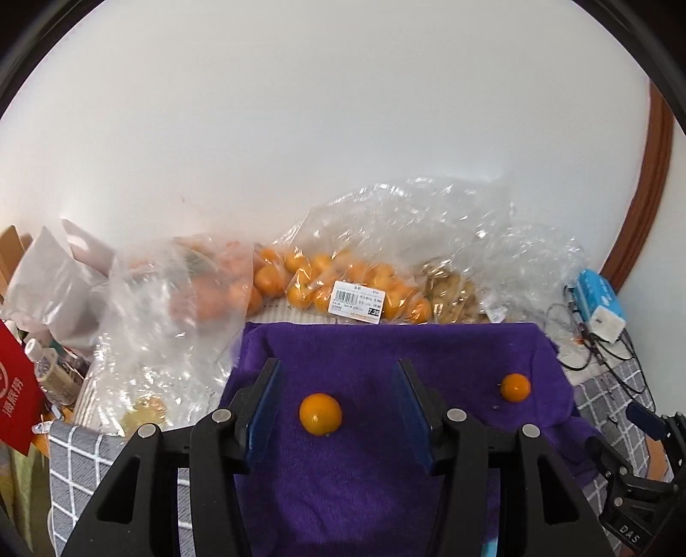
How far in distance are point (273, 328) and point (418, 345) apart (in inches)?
5.53

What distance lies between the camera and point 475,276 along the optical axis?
0.29 m

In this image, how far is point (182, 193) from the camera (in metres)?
0.29

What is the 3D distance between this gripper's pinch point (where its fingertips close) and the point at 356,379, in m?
0.11

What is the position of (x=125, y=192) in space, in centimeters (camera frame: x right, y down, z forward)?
(-32.2, -15.9, 27.7)

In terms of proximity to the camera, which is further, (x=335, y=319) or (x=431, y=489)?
(x=335, y=319)

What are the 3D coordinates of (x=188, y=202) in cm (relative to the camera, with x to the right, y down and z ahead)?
(-20.8, -13.2, 30.4)

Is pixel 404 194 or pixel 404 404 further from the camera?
pixel 404 194

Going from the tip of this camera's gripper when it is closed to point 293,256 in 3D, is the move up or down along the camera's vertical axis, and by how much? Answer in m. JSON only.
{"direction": "up", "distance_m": 0.081}

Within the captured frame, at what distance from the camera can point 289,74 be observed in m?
0.21

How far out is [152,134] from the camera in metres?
0.23

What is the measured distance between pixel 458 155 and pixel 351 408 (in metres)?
0.32

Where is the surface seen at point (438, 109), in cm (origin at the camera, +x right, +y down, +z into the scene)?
(11.9, -22.3, 23.8)

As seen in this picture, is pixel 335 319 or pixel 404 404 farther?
pixel 335 319

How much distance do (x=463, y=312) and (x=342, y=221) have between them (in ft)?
0.56

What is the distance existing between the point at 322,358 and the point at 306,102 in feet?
0.90

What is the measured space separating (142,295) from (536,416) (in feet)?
1.39

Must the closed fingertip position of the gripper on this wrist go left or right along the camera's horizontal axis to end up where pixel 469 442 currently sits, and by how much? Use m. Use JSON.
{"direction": "right", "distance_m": 0.037}

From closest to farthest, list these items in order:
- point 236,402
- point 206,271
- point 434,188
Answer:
1. point 236,402
2. point 206,271
3. point 434,188

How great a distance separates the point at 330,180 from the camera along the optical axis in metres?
0.30

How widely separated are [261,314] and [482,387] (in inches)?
10.05

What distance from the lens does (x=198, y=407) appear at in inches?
7.83

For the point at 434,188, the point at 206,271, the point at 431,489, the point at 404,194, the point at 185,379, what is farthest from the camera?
the point at 434,188

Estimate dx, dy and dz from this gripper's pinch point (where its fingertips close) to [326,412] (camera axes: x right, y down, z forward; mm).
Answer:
(-9, 51, 53)

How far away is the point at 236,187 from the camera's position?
0.978 feet

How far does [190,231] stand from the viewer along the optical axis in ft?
1.09

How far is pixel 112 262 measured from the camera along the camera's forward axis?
222 millimetres
